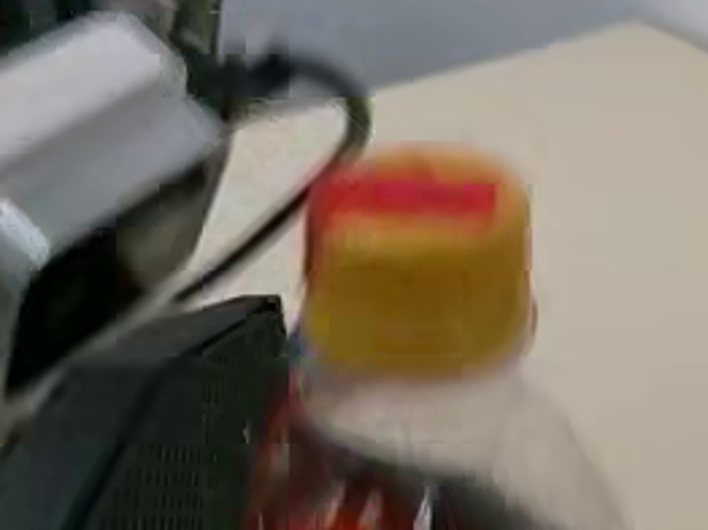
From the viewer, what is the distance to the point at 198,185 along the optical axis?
0.532 ft

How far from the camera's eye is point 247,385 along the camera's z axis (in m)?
0.095

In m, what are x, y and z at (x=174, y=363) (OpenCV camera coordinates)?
(-0.013, 0.007, 0.082)

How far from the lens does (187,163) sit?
15.7cm

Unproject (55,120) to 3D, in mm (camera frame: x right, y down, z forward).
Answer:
(-40, -20, 153)

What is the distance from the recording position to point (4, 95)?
15.5 cm

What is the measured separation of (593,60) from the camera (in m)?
0.802

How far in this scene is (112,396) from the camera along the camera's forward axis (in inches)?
3.07

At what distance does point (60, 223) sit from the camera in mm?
148

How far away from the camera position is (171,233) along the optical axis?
0.544ft

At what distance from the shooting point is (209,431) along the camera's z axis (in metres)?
0.085
